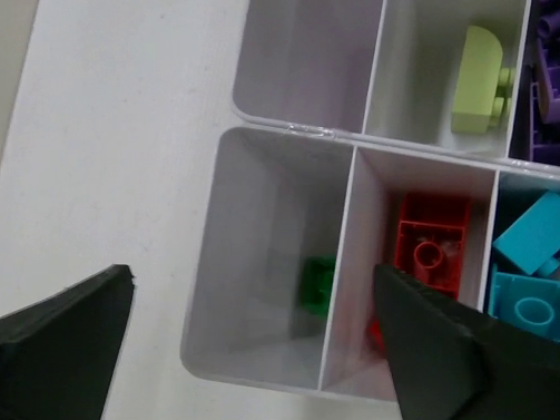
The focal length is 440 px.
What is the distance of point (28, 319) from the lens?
9.4 centimetres

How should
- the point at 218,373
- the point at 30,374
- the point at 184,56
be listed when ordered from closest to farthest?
1. the point at 30,374
2. the point at 218,373
3. the point at 184,56

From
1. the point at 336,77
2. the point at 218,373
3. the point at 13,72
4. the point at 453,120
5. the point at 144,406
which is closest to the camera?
the point at 218,373

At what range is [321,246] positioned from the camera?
0.27 m

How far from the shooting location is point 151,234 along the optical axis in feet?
1.10

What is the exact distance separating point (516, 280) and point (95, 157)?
0.33m

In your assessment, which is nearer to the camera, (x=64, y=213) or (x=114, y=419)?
(x=114, y=419)

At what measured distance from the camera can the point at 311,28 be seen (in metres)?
0.22

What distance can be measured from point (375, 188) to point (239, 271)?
0.228ft

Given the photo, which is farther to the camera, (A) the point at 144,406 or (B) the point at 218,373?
(A) the point at 144,406

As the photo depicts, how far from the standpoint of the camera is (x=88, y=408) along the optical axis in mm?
111

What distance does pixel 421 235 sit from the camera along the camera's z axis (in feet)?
0.72

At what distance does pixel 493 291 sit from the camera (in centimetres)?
17.5

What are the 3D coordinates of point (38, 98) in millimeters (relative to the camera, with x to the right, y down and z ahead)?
(-231, -106, 410)

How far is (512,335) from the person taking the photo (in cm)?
8.4

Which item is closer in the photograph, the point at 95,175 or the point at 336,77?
the point at 336,77

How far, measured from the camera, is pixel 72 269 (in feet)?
1.19

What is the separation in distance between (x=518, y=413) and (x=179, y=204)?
0.29 m

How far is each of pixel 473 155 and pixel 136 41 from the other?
12.23 inches

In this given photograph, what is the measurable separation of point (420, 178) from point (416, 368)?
0.348 ft

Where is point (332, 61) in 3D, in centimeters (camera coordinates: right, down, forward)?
(3.0, -8.4, 25.3)

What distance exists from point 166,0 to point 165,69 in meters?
0.06

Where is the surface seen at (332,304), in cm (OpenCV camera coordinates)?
(1.9, 3.5, 16.0)
